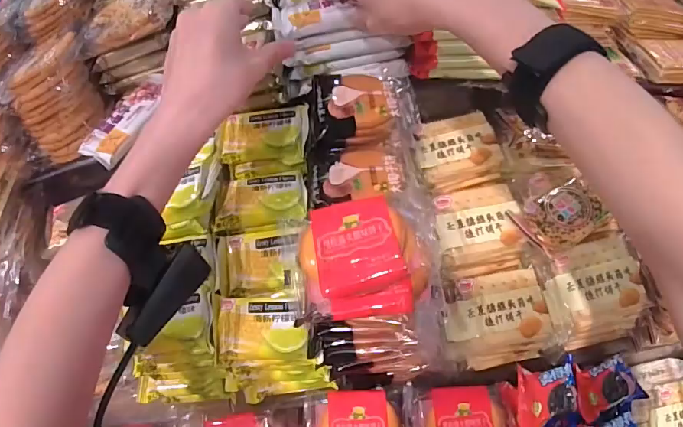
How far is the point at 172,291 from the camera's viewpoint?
10.76 inches

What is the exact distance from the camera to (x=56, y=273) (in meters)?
0.209

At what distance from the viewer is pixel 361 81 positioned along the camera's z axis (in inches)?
15.70

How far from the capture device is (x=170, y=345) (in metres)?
0.325

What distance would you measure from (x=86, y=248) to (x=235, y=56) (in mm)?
155

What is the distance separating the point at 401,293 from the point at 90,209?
185mm

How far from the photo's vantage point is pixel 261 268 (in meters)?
0.360

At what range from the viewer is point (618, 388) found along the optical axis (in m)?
0.340

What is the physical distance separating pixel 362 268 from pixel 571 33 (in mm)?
177

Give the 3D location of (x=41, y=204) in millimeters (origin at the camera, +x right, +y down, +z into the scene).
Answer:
(-304, -26, 414)

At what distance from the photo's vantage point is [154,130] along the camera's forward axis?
0.863ft

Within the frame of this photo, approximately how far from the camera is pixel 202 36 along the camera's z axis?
289mm

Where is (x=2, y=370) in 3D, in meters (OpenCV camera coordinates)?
(-0.170, 0.066, 0.180)

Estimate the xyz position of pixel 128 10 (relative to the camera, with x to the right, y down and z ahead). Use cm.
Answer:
(-19.6, -20.1, 38.5)

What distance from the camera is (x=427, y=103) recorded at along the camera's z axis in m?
0.454

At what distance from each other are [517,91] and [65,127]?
1.303 ft
